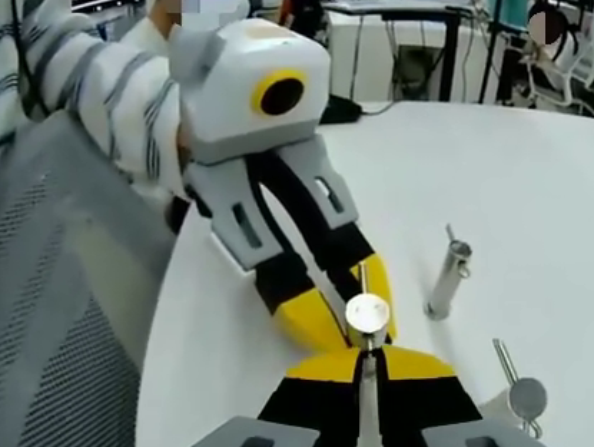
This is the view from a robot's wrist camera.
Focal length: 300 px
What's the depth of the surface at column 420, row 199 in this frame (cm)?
26.9 cm.
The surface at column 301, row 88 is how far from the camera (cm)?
13.2 cm.
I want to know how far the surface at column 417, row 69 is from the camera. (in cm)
180.6 cm.
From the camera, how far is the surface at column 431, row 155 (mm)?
326 mm.
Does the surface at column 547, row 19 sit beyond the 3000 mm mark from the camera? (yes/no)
No.
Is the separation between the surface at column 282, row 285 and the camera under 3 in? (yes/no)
No.
